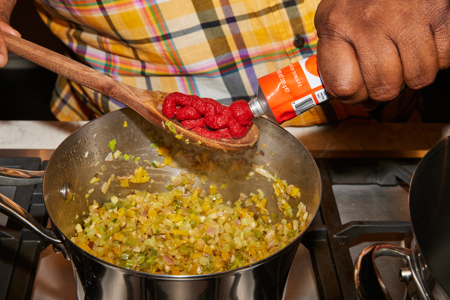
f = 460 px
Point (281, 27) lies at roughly 65.1 cm from the camera.
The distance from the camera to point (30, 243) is 51.3 cm.
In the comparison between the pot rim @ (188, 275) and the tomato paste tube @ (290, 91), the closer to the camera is the pot rim.
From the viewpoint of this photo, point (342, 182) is 61.6 cm away.
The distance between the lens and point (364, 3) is 45.2 cm.
